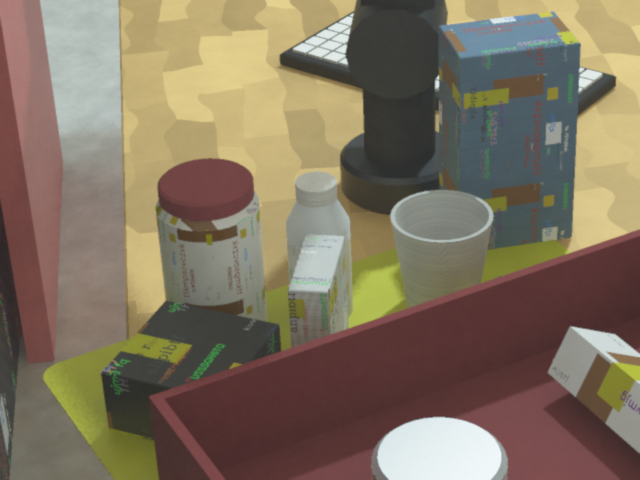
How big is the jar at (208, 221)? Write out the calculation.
Physical size ≈ 10.9 cm
Opposite edges: (204, 159), (214, 310)
Size in pixels = √((214 - 204)² + (310 - 159)²) = 151 px
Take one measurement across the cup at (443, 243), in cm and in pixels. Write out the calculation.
Physical size ≈ 6.9 cm
Opposite edges: (397, 253), (489, 235)
Size in pixels = √((489 - 397)² + (253 - 235)²) = 94 px
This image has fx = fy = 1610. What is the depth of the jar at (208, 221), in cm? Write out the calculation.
Distance from the camera = focal length · physical size / size in pixels = 1610 · 10.9 / 151 = 116.2 cm
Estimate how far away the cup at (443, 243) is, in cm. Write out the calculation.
Distance from the camera = focal length · physical size / size in pixels = 1610 · 6.9 / 94 = 118.2 cm
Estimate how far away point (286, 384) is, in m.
1.05
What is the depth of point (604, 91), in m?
1.50
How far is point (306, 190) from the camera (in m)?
1.15
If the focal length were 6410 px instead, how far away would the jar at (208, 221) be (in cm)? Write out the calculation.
Distance from the camera = focal length · physical size / size in pixels = 6410 · 10.9 / 151 = 462.7 cm
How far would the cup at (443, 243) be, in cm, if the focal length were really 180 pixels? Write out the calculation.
Distance from the camera = focal length · physical size / size in pixels = 180 · 6.9 / 94 = 13.2 cm
